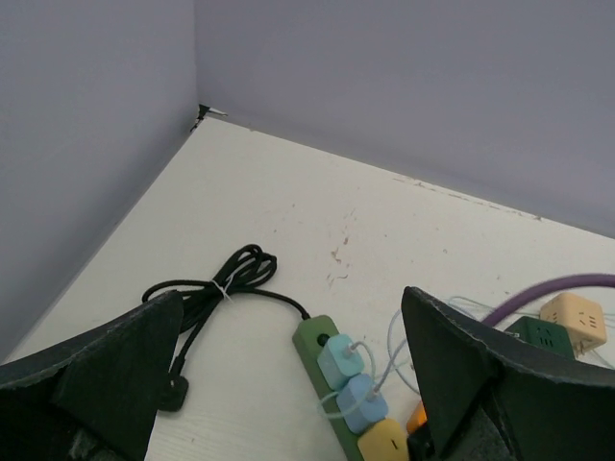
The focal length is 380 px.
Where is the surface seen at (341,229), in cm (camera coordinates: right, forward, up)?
(4.3, 58.1, 0.7)

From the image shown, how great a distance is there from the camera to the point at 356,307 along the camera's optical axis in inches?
19.49

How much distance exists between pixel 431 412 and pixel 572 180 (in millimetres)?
711

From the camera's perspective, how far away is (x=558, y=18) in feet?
1.63

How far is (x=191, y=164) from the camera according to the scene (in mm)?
613

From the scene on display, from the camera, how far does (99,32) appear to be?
1.361ft

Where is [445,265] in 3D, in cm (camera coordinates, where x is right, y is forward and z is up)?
(20.1, 57.2, -4.9)

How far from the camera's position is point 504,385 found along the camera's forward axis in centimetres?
7.4

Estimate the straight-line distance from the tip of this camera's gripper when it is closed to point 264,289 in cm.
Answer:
34.6

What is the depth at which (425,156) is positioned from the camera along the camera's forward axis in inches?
27.48

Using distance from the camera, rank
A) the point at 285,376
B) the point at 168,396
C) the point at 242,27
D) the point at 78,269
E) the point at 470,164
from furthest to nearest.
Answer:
the point at 470,164 > the point at 242,27 > the point at 78,269 > the point at 285,376 > the point at 168,396

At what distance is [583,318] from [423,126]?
0.38 meters

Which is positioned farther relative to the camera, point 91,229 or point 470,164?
point 470,164

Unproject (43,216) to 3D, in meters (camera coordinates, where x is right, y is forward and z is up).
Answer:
(-0.306, 0.419, 0.019)

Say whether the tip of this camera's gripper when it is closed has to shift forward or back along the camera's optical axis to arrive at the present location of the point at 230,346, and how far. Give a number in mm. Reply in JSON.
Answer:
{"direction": "forward", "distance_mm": 282}

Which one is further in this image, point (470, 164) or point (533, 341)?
point (470, 164)

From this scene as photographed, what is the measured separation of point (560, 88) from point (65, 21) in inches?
25.46

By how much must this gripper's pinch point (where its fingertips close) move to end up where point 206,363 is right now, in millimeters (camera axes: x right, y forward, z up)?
(-111, 264, -119)

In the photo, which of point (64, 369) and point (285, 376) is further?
point (285, 376)

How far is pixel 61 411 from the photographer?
0.07 metres

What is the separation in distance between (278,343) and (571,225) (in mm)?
621

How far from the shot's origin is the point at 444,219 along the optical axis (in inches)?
25.18

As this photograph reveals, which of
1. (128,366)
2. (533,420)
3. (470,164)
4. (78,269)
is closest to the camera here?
(533,420)

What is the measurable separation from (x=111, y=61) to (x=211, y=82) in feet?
0.85

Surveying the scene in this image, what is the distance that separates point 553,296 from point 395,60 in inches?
17.35

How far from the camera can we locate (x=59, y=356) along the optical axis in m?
0.08

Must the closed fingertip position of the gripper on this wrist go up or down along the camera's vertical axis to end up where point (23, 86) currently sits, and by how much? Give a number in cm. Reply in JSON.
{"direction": "up", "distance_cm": 16.1}
